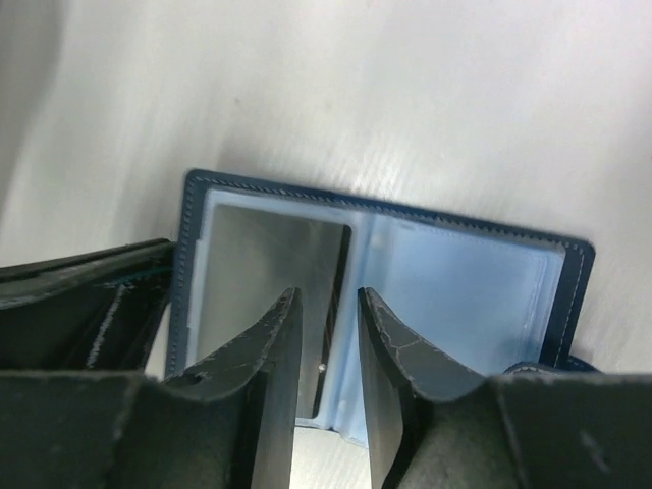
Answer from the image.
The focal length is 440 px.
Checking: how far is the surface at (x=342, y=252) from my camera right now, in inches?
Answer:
6.7 inches.
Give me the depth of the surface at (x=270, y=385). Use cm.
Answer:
8.0 centimetres.
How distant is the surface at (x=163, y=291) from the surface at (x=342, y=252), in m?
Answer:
0.080 metres.
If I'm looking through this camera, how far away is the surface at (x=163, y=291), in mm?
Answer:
189 millimetres.
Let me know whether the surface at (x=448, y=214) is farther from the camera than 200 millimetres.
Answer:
No.
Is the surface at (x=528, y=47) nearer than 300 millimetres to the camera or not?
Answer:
Yes.
